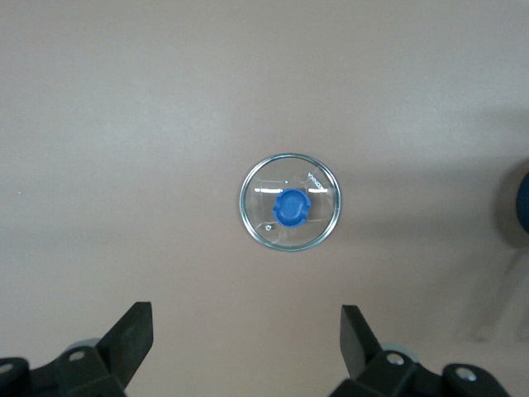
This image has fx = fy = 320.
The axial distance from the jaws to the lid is 34.4 centimetres.
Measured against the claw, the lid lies right.
